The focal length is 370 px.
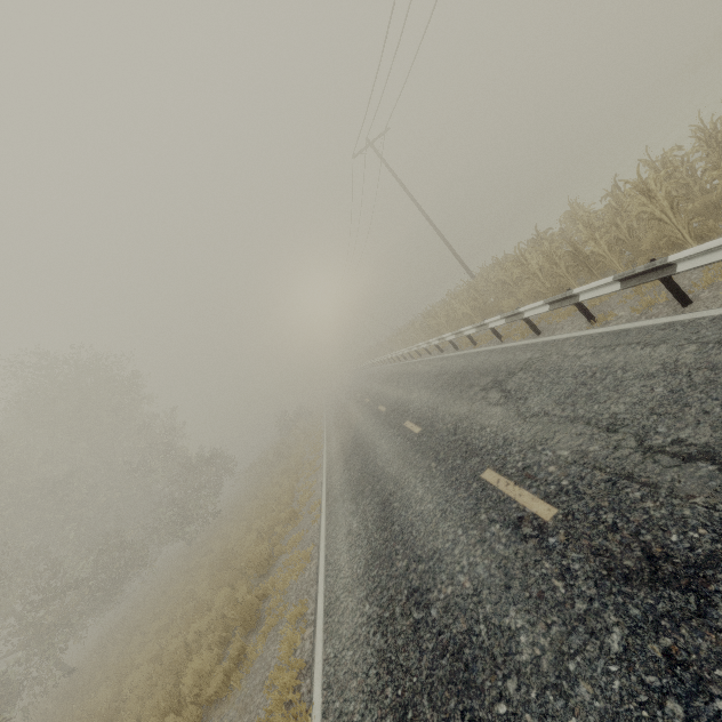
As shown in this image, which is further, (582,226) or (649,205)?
(582,226)

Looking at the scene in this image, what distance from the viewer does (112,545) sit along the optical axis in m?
21.2

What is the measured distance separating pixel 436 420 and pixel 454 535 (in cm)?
452

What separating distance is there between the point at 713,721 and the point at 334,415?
28616 mm

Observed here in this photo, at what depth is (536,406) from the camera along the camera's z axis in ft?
20.4

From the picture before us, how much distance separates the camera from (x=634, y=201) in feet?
24.7

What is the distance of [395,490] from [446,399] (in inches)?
138

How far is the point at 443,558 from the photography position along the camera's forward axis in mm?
4798

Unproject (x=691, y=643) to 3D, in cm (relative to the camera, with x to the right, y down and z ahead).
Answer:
(208, 178, 229)

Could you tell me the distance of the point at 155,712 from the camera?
7.10m

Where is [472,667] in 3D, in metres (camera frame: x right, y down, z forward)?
(1.00, 2.76, 3.28)

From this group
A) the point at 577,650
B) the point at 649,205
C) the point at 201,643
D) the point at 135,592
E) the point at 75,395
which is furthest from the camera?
the point at 135,592

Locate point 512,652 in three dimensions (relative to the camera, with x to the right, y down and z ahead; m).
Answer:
(1.29, 2.49, 3.10)

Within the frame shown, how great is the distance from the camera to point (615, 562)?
305cm

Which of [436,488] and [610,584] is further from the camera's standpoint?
[436,488]

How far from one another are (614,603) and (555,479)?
1701 mm

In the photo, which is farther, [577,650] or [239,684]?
[239,684]

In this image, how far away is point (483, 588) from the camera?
153 inches

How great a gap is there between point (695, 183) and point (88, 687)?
2637 cm

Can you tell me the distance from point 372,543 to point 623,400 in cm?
471

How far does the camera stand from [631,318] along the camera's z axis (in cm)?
674

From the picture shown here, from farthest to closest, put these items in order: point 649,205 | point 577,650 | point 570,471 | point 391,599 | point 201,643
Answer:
point 201,643 > point 649,205 > point 391,599 > point 570,471 > point 577,650

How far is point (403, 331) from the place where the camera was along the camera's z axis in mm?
29880
